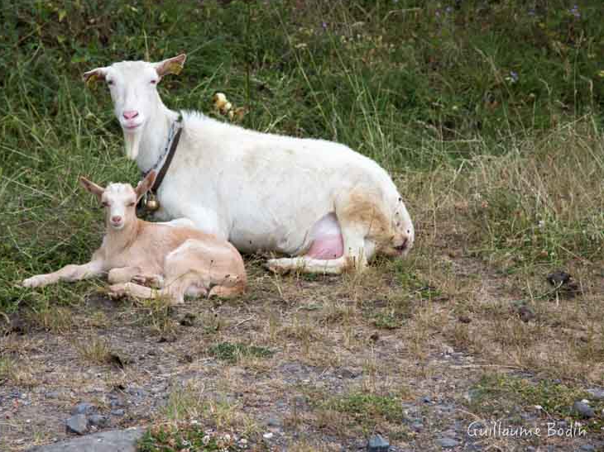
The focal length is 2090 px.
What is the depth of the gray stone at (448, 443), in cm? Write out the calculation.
Edge pixels: (438, 443), (459, 442)
Physical span ≈ 8.5 cm
Span in pixels = √((459 - 438)² + (443 - 442)²) = 21 px
Depth = focal length × physical span / span in pixels = 2090 × 8.5 / 21 = 846.0 cm
